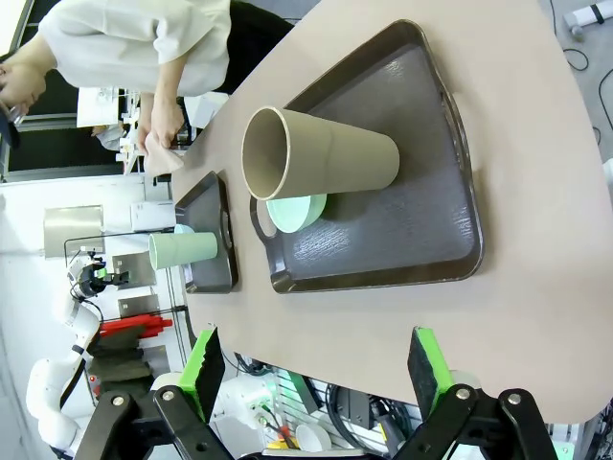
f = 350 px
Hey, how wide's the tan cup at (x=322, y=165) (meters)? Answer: 0.07 meters
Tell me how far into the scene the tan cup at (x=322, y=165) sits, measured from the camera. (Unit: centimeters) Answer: 30 centimeters
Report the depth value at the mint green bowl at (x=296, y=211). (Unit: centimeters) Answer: 46 centimeters
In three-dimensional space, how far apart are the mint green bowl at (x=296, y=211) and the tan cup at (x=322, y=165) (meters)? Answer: 0.17 meters
